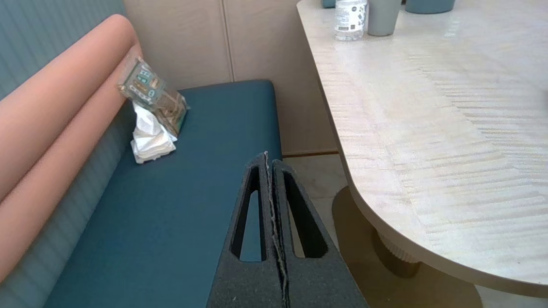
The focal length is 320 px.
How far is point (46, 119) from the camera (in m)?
0.649
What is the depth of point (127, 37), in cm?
106.3
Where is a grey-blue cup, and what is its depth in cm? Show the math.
Location: (380, 16)
Edge pixels: (368, 16), (397, 18)
Size in the image = sqrt((397 - 368)^2 + (18 - 16)^2) = 29 px
Real size: about 6.5 cm
Distance from the camera = focal length * real size / size in the image = 320 * 6.5 / 29 = 71.7 cm
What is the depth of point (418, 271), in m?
1.026
